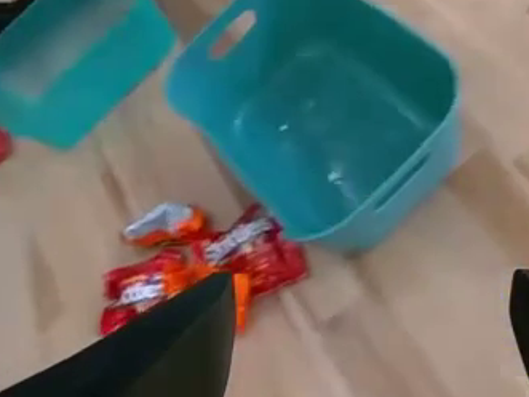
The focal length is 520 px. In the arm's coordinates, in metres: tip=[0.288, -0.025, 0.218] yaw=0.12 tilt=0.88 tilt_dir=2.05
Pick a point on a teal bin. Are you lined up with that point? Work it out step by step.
Teal bin: at (315, 93)
Going straight down, the gripper lands at: (504, 392)
Offset right in the image ≈ -0.117 m
Offset up in the image ≈ 0.236 m
Image right, in the arm's axes = (cos(yaw), sin(yaw)) = (cos(0.12), sin(0.12)) = (0.993, 0.120)
Image up, in the arm's axes = (-sin(yaw), cos(yaw)) = (-0.120, 0.993)
Move = offset right × image right + offset up × image up = -0.117 × (0.993, 0.120) + 0.236 × (-0.120, 0.993) = (-0.145, 0.220) m
New position = tip + move = (0.288, -0.025) + (-0.145, 0.220) = (0.143, 0.195) m
Length of the move = √((-0.145)² + 0.220²) = 0.263 m
Lined up (within 0.02 m)? 0.263 ≥ 0.02, so no
